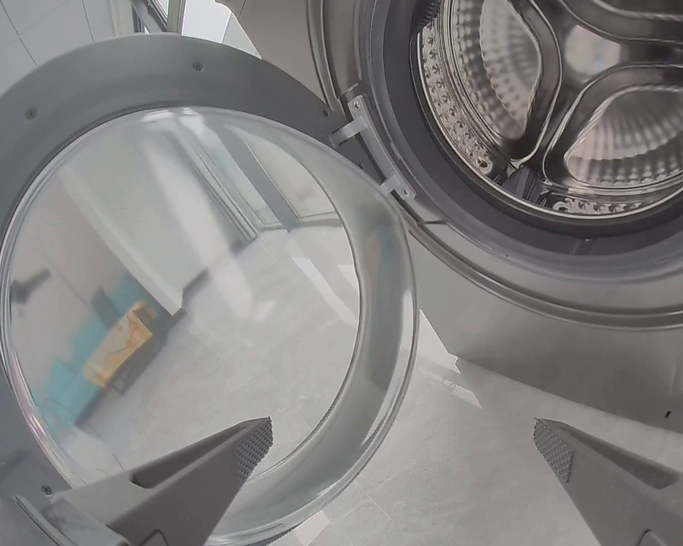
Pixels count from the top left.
Roughly how far is pixel (x=603, y=355) from pixel (x=433, y=175) in the actual scene, in m? Round it. Roughly 0.28 m.
Roughly how far is pixel (x=337, y=99) from pixel (x=577, y=144) in the actual scene, in m? Round it. Roughly 0.38 m.
Roughly how far is pixel (x=615, y=277) from pixel (x=340, y=517) in the actual scene, in m? Round it. Roughly 0.59 m.
Does pixel (x=433, y=175) lie farther from the camera than pixel (x=615, y=277)? Yes
Tell me which of pixel (x=603, y=355) and pixel (x=531, y=495) sits nearer to the lens. Looks like pixel (x=603, y=355).
How far is pixel (x=577, y=144) from me, looking through this camera, in m? Round it. Pixel (x=577, y=144) sits about 0.33 m away.
depth of pixel (x=340, y=517)
(Unit: m) Round it. About 0.43 m from the camera.
